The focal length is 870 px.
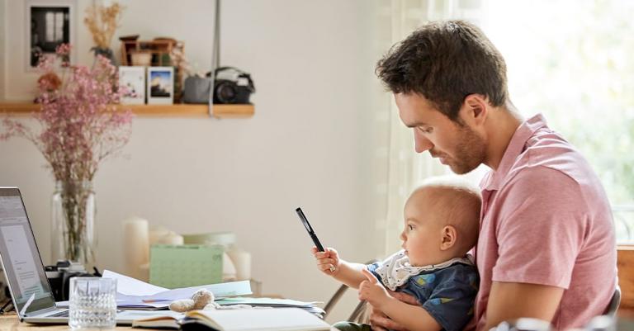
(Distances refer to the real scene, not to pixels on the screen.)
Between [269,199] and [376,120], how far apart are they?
0.56 m

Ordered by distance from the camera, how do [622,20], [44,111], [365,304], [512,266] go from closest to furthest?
[512,266] → [365,304] → [44,111] → [622,20]

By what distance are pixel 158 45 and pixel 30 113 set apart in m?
0.58

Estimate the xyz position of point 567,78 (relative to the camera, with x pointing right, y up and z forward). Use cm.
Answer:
(109, 38, 380)

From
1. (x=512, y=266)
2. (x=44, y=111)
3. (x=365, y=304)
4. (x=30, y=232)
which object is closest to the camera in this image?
(x=512, y=266)

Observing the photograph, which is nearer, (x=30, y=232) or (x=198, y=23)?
(x=30, y=232)

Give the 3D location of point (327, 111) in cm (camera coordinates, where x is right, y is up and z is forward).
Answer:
(4, 23, 372)

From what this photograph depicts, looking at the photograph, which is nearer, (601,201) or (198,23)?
(601,201)

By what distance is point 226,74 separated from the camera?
3.65 m

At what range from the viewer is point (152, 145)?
3.61 m

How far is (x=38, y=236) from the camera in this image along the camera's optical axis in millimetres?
3520

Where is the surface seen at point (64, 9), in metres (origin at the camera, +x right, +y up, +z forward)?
(-1.03, 0.63, 3.54)

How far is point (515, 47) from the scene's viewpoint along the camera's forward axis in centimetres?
353

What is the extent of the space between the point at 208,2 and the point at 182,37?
18 cm

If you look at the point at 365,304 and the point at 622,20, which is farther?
the point at 622,20

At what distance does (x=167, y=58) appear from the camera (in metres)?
3.54

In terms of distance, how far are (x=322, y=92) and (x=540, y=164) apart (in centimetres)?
209

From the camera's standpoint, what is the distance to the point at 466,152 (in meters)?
1.93

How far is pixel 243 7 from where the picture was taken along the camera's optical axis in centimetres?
366

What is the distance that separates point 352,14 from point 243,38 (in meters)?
0.47

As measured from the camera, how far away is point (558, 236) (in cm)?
163

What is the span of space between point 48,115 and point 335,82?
1.22 metres

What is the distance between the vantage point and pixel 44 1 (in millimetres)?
3547
